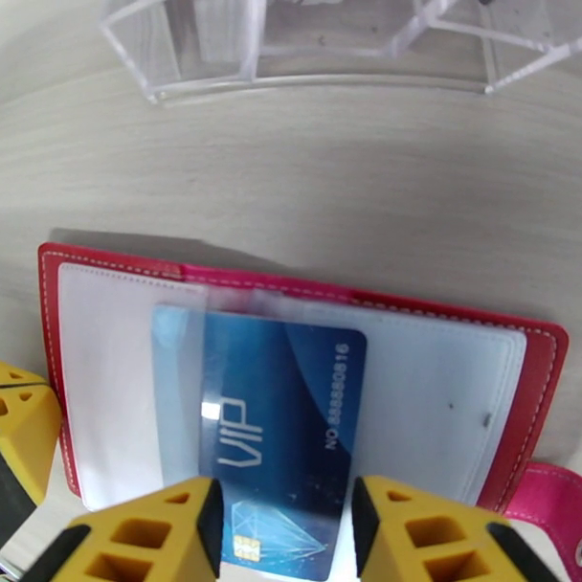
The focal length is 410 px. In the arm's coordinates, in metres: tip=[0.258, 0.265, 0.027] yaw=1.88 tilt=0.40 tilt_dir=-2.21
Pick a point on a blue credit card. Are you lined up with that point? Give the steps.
Blue credit card: pixel (283, 411)
Where the gripper would land: (310, 478)
Offset right in the image ≈ -0.007 m
Offset up in the image ≈ 0.019 m
Image right, in the arm's axes = (cos(yaw), sin(yaw)) = (cos(1.88), sin(1.88)) = (-0.304, 0.953)
Image up, in the arm's axes = (-sin(yaw), cos(yaw)) = (-0.953, -0.304)
Move = offset right × image right + offset up × image up = -0.007 × (-0.304, 0.953) + 0.019 × (-0.953, -0.304) = (-0.016, -0.012) m
Goal = tip + move = (0.258, 0.265) + (-0.016, -0.012) = (0.242, 0.253) m
Length of the move = √((-0.016)² + (-0.012)²) = 0.02000 m
Lined up (within 0.02 m)? 0.02000 ≥ 0.02, so no
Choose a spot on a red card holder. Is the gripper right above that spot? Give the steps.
Red card holder: pixel (540, 384)
Where the gripper would land: (310, 478)
Offset right in the image ≈ 0.059 m
Offset up in the image ≈ 0.026 m
Image right, in the arm's axes = (cos(yaw), sin(yaw)) = (cos(1.88), sin(1.88)) = (-0.304, 0.953)
Image up, in the arm's axes = (-sin(yaw), cos(yaw)) = (-0.953, -0.304)
Move = offset right × image right + offset up × image up = 0.059 × (-0.304, 0.953) + 0.026 × (-0.953, -0.304) = (-0.043, 0.048) m
Goal = tip + move = (0.258, 0.265) + (-0.043, 0.048) = (0.215, 0.313) m
Length of the move = √((-0.043)² + 0.048²) = 0.064 m
Lined up (within 0.02 m)? 0.064 ≥ 0.02, so no
